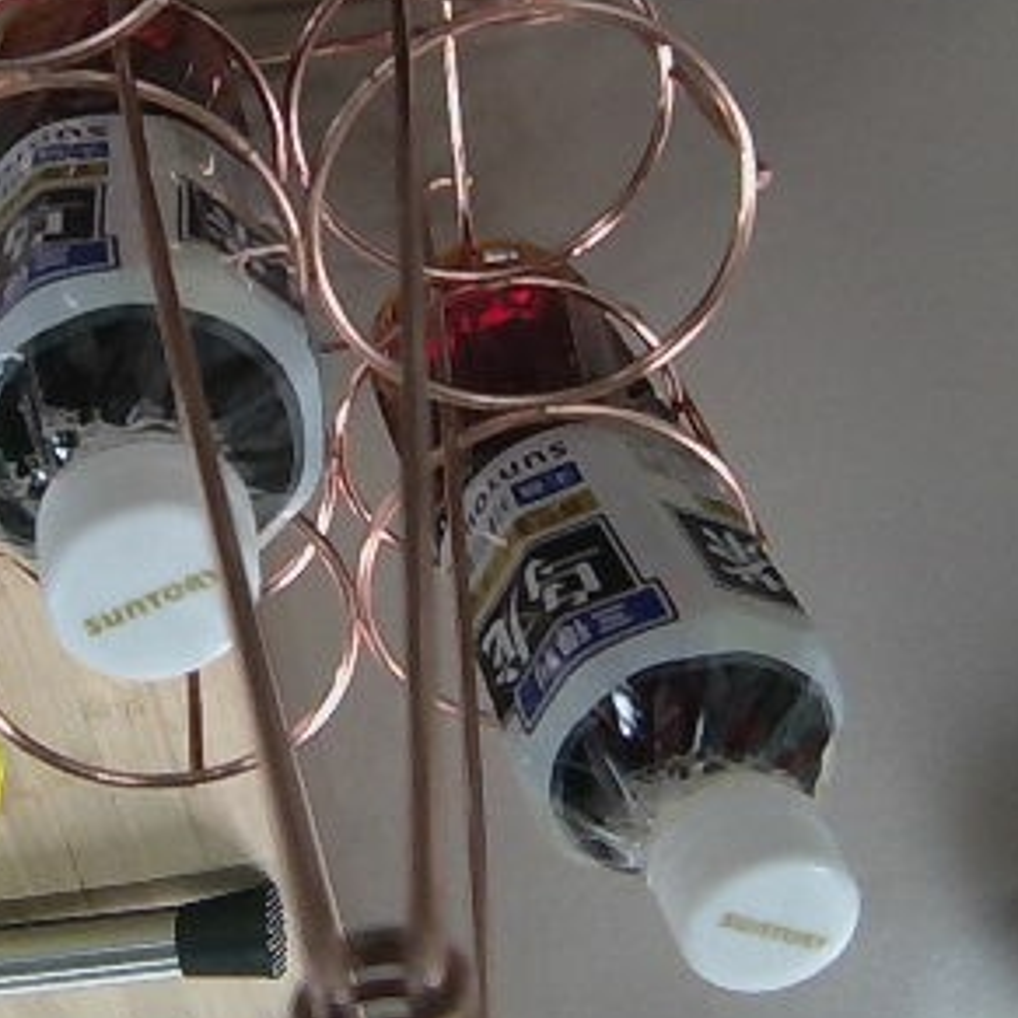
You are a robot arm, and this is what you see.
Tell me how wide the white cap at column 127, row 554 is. 2.7 cm
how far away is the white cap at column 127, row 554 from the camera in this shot 24.7 cm
